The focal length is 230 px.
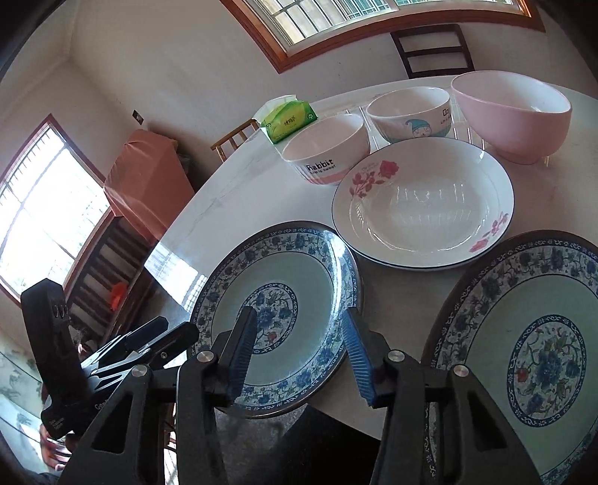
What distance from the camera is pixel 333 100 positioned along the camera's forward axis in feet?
1.803

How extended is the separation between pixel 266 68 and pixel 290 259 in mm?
1372

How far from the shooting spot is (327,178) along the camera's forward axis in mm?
233

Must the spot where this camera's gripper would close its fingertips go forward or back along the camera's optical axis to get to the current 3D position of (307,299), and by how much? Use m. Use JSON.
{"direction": "forward", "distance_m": 0.072}

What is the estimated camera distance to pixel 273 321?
207mm

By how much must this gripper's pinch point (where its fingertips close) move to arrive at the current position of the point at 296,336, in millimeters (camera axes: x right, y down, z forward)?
(-2, 34, 56)

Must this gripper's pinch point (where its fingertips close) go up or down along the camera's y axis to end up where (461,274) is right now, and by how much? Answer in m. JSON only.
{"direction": "up", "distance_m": 0.021}

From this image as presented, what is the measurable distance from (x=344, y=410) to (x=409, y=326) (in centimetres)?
7.4

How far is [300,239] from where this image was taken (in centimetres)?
23.1

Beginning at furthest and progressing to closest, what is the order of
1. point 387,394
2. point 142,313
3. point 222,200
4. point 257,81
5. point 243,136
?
point 142,313 → point 243,136 → point 257,81 → point 222,200 → point 387,394

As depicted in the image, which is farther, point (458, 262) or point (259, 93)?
point (259, 93)

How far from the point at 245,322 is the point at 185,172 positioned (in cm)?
246.4

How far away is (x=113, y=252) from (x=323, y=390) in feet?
9.542

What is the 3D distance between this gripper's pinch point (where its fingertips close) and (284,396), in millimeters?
67

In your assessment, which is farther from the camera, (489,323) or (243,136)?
(243,136)

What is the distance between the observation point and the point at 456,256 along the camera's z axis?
13.3cm

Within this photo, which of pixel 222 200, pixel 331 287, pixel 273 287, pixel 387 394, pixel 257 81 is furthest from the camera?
pixel 257 81

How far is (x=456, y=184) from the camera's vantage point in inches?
6.99

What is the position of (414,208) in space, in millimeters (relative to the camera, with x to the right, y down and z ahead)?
(107, -41, 191)

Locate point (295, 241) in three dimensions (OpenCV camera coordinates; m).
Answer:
(-0.003, -0.012, 0.235)

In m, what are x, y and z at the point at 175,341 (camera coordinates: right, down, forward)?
(-0.087, 0.062, 0.138)

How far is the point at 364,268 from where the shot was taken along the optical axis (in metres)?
0.186

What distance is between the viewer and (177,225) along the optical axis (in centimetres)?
55.7

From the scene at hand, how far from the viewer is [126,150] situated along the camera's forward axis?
5.690ft

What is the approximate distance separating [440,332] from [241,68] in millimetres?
1606

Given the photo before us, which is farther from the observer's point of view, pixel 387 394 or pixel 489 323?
pixel 489 323

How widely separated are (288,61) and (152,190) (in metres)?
1.632
